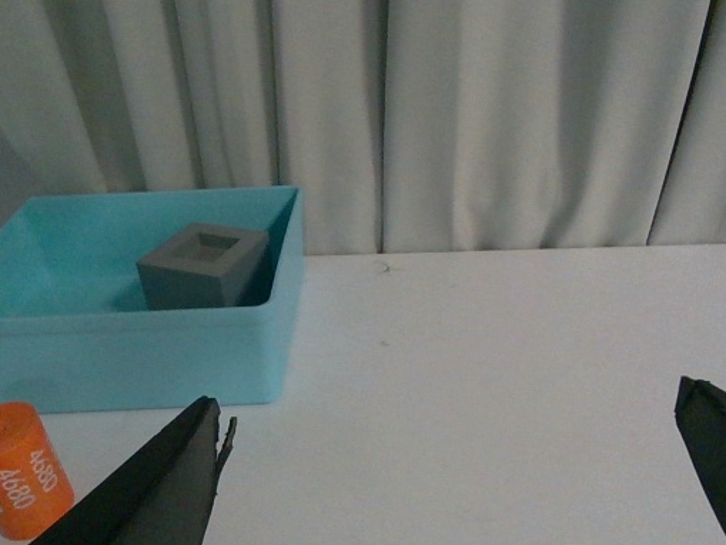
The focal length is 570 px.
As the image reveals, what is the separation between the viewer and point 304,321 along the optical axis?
1.885 feet

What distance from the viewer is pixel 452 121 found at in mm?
584

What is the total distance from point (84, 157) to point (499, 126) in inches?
17.87

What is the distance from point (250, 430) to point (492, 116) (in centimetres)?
40.0

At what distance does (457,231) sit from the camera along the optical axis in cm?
67.2

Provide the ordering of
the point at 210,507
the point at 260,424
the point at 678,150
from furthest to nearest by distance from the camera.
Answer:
the point at 678,150 > the point at 260,424 > the point at 210,507

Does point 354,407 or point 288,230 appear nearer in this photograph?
point 354,407

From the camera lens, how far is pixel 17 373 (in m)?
0.446

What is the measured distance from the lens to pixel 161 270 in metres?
0.511

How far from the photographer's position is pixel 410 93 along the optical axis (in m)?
0.573

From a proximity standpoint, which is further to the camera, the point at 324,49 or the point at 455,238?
the point at 455,238

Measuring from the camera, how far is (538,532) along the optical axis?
1.193 feet

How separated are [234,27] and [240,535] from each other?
439 mm

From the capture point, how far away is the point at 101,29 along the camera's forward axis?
0.567 meters

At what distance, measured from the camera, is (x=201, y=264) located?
1.669 ft

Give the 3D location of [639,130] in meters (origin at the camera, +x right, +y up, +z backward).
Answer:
(0.294, 0.151, -0.593)

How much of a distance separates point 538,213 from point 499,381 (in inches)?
10.29

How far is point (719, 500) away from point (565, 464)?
13.75 inches

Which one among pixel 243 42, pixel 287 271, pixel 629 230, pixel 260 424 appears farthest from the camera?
pixel 629 230

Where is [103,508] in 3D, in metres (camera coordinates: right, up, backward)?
(-0.033, -0.030, -0.073)

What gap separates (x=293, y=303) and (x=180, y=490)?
457mm

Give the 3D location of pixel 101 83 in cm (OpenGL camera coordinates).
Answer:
(-27.3, 19.8, -59.8)
